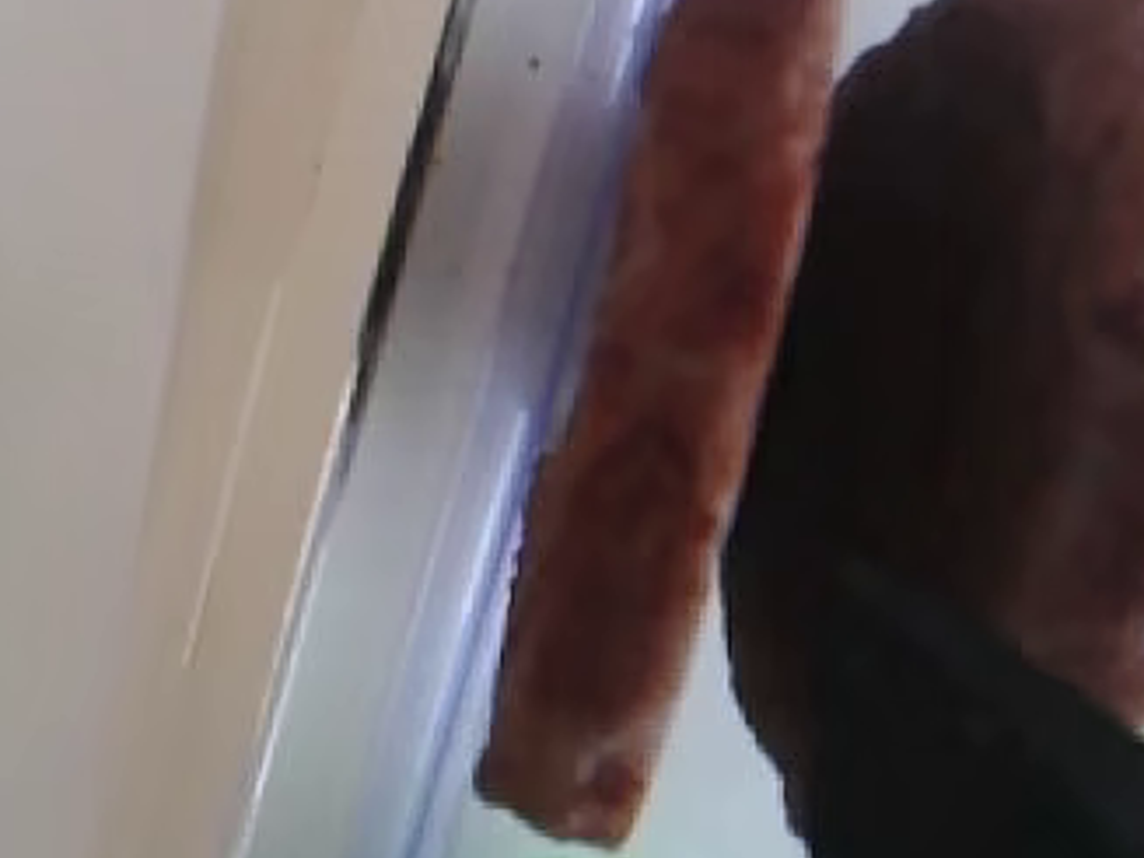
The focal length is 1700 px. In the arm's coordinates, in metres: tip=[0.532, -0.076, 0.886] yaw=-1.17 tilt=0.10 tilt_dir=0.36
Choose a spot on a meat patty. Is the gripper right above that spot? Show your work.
Meat patty: pixel (634, 492)
Where the gripper would land: (347, 316)
Error right in the image ≈ 0.021 m
Error up in the image ≈ 0.011 m, after correcting for the viewing angle (in raw pixels, the point is below the landing spot)
Image right, in the arm's axes = (cos(yaw), sin(yaw)) = (cos(-1.17), sin(-1.17)) = (0.390, -0.921)
Image up, in the arm's axes = (-sin(yaw), cos(yaw)) = (0.921, 0.390)
Move = error right × image right + error up × image up = 0.021 × (0.390, -0.921) + 0.011 × (0.921, 0.390) = (0.018, -0.015) m
Goal = tip + move = (0.532, -0.076) + (0.018, -0.015) = (0.550, -0.091) m
Distance to move = √(0.018² + (-0.015)²) = 0.023 m
Lined up (within 0.02 m)? 0.023 ≥ 0.02, so no
